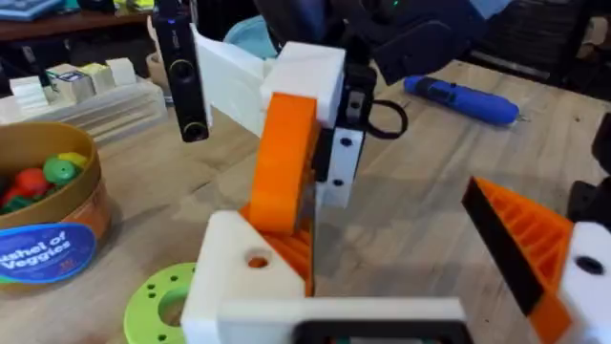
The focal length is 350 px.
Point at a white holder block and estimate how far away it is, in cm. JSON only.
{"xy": [247, 277], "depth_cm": 15.6}
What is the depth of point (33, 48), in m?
1.208
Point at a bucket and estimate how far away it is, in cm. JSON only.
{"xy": [48, 220], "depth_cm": 26.3}
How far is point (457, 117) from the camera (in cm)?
62.8
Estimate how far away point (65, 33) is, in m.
1.215
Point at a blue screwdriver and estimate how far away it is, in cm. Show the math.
Location: (462, 100)
Endpoints: (404, 84), (519, 116)
Size in the image = √((519 − 404)² + (116 − 84)²) = 119 px
True size ≈ 20.5 cm
Distance from the camera = focal length × true size / size in the image = 350 × 20.5 / 119 = 60.3 cm
